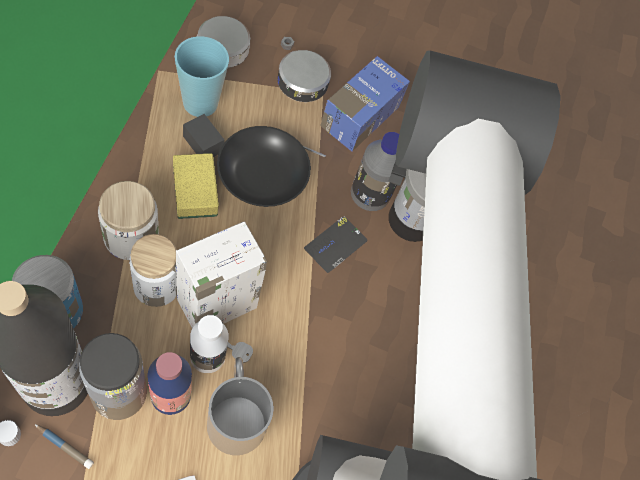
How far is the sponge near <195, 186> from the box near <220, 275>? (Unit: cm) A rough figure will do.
24
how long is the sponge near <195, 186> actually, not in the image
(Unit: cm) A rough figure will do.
10
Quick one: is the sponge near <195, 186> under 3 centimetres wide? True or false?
False
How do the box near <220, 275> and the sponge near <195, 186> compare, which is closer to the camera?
box
